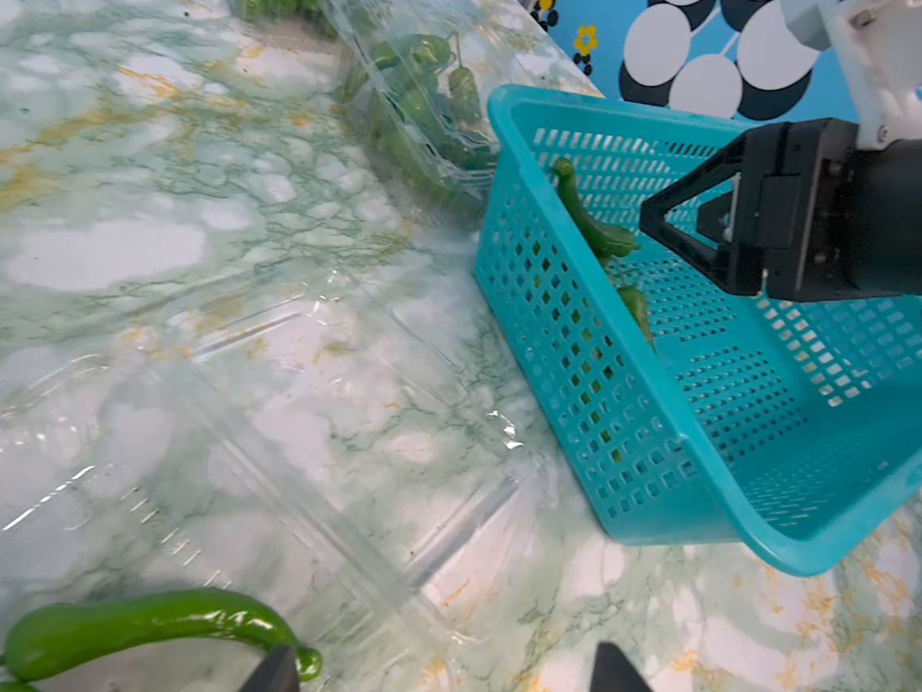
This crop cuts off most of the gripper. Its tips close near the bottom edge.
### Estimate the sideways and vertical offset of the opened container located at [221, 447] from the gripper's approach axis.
9.5 cm left and 5.2 cm down.

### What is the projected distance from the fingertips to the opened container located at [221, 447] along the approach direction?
13.8 cm.

